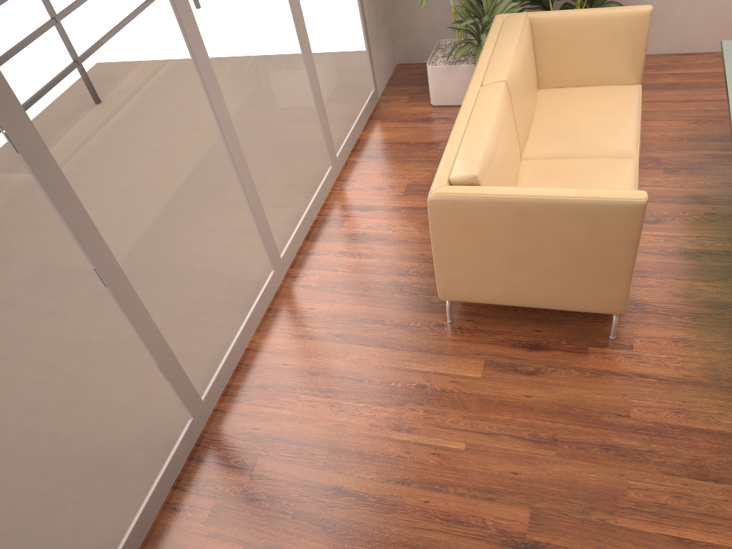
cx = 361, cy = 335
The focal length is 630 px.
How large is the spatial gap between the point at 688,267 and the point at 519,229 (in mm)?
1135

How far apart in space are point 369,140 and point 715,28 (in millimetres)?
2538

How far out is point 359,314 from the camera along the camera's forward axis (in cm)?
339

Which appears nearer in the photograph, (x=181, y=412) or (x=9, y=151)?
(x=9, y=151)

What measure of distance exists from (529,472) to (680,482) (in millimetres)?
571

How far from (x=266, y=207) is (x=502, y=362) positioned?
150 centimetres

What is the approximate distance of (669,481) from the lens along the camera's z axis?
8.10 ft

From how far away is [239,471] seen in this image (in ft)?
9.38

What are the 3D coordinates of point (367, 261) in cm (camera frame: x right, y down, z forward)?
(4, -43, 367)

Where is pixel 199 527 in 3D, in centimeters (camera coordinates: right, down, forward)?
(-69, 82, 270)

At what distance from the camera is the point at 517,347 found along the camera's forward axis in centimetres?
305

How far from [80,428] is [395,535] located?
1.27 meters

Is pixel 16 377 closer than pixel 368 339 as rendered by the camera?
Yes

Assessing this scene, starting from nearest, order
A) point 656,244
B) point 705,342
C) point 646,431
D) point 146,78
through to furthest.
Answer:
1. point 146,78
2. point 646,431
3. point 705,342
4. point 656,244

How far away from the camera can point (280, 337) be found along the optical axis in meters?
3.38

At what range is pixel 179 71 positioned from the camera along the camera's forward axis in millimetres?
2602

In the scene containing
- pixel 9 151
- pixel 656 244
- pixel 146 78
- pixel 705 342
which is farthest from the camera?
pixel 656 244

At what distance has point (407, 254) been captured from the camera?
3.65 meters

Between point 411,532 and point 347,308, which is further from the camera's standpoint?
point 347,308

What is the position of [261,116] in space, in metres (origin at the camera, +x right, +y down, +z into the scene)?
(-0.52, -1.14, 3.27)

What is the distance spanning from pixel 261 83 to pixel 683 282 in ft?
7.72

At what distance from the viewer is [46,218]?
2.05m

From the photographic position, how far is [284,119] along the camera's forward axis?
351 centimetres
